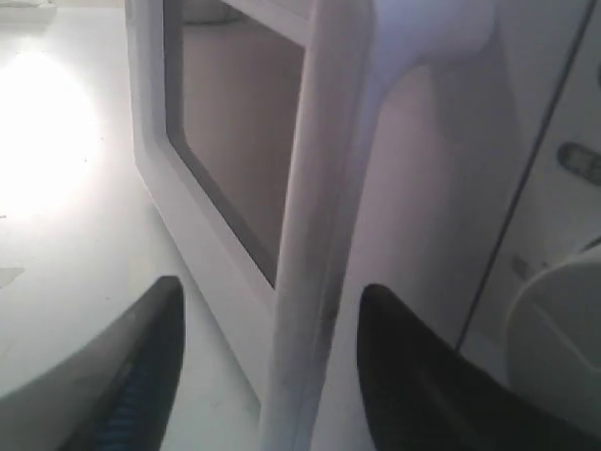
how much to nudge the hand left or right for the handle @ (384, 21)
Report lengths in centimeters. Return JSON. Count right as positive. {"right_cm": 1.8}
